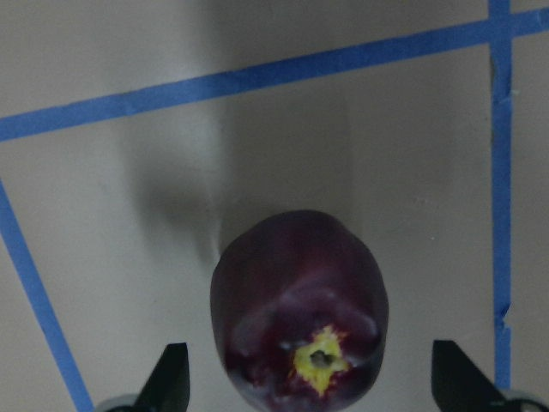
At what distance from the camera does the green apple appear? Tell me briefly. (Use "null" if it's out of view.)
null

